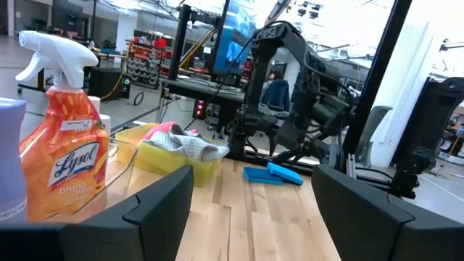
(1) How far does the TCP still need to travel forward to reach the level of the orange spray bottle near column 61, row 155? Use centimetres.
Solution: 17.4
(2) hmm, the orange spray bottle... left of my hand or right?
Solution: left
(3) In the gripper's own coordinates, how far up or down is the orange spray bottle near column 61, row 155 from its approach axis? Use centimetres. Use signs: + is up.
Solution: -7.5
